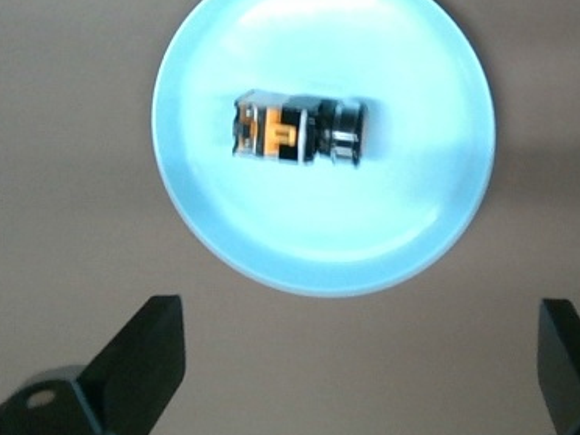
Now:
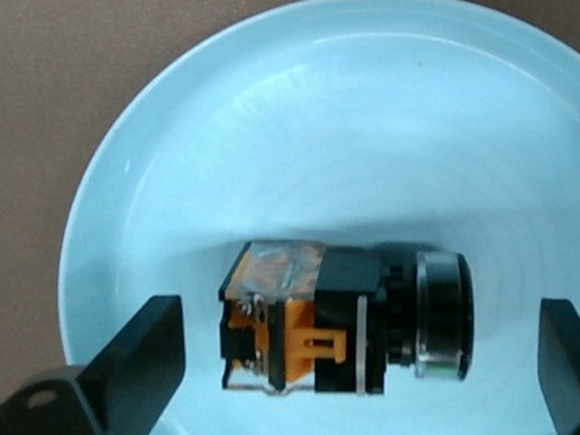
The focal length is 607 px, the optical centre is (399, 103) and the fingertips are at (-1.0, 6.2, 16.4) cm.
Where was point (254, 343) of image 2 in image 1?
[250, 132]
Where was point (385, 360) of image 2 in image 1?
[316, 150]
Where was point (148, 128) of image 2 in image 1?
[206, 20]
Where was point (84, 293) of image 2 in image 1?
[165, 108]
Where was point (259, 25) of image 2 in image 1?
out of view
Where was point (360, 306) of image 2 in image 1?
[303, 115]
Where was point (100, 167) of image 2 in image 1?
[179, 39]
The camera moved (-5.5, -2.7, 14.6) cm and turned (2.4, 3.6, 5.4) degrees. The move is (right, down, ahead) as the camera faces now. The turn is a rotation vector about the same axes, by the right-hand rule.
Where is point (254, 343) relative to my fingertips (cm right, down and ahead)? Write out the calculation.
In image 1: (250, 132)
Lens distortion: small
Without the rotation = (250, 132) rotated by (-2.4, -3.6, -5.4) degrees = (213, 174)
Shift in y = 174 - 343 = -169 px
Pixels from centre = 174 - 103 = 71 px
Depth = (focal length × move down - pixels from centre × move ahead) / shift = (607 × (-2.7) - 71 × 14.6) / (-169) = (-1638.9 - 1036.6) / (-169) = -2675.5 / (-169) = 15.8 cm
Right of the camera = (x - centre x) × depth / focal length = (254 - 399) × 15.8 / 607 = -3.8 cm
Down from the camera = (y - centre y) × depth / focal length = (343 - 103) × 15.8 / 607 = 6.2 cm
From the fingertips = (right, down, depth) - fingertips = (-3.8, 6.2, 15.8) - (-1.0, 6.2, 16.4) = (-2.8, 0.0, -0.6) cm
If I closed now, would that point be between the fingertips? maybe
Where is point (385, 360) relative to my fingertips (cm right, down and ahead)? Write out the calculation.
In image 1: (316, 150)
Lens distortion: small
Without the rotation = (316, 150) rotated by (-2.4, -3.6, -5.4) degrees = (282, 186)
Shift in y = 186 - 360 = -174 px
Pixels from centre = 186 - 103 = 83 px
Depth = (focal length × move down - pixels from centre × move ahead) / shift = (607 × (-2.7) - 83 × 14.6) / (-174) = (-1638.9 - 1211.8) / (-174) = -2850.7 / (-174) = 16.4 cm
Right of the camera = (x - centre x) × depth / focal length = (385 - 399) × 16.4 / 607 = -0.4 cm
Down from the camera = (y - centre y) × depth / focal length = (360 - 103) × 16.4 / 607 = 6.9 cm
From the fingertips = (right, down, depth) - fingertips = (-0.4, 6.9, 16.4) - (-1.0, 6.2, 16.4) = (0.6, 0.7, 0.0) cm
If I closed now, would that point be between the fingertips? yes
